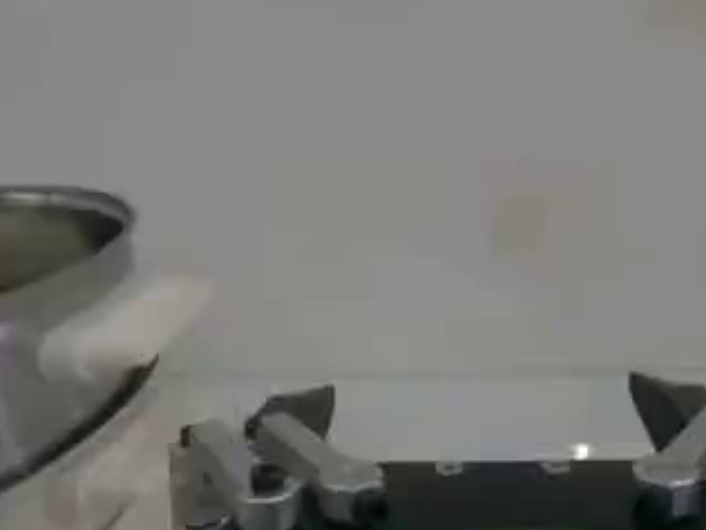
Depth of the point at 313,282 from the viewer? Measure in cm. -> 65.4
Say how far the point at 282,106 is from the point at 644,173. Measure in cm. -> 30.3
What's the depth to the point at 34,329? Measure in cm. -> 30.9
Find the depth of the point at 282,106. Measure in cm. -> 60.6
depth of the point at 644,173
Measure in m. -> 0.571
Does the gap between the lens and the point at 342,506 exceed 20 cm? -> no
